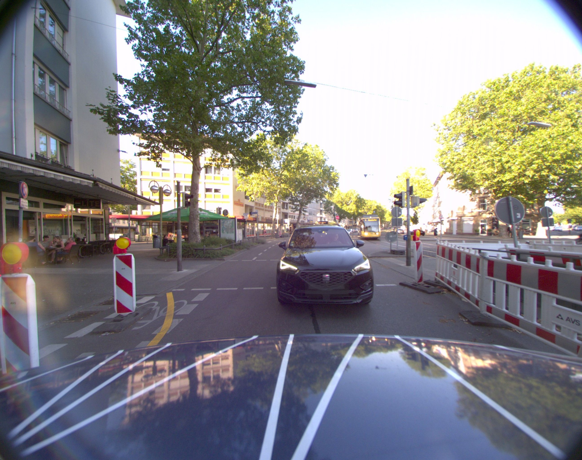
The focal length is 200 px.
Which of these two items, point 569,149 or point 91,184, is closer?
point 91,184

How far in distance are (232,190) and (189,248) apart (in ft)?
77.0

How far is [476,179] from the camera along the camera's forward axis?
2683cm

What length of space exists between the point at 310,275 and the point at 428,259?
331cm

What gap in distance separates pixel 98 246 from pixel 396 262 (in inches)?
655

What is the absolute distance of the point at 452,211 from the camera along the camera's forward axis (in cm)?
4316

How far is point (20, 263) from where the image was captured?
5128 mm

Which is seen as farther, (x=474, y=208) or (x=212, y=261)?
(x=474, y=208)

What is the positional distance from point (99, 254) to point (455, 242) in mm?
30611

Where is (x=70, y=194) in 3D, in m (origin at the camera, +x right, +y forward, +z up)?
(-11.37, 10.49, 1.94)

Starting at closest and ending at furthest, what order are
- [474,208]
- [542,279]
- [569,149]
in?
[542,279]
[569,149]
[474,208]

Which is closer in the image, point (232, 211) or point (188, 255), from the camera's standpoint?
point (188, 255)

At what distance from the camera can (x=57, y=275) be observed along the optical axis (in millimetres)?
7379

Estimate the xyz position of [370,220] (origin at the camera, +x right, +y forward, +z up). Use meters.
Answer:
(10.41, 27.31, 1.65)

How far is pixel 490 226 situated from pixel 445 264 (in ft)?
154

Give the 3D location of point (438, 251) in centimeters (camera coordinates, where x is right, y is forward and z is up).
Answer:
(369, 516, -48)

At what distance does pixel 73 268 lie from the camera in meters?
8.75

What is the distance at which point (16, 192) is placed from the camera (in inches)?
199

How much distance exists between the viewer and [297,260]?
13.3 feet

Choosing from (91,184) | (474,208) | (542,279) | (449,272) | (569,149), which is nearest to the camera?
(542,279)

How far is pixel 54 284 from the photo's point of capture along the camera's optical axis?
6.31 meters

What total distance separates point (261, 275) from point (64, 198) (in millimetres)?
12441

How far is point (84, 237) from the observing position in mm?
15060
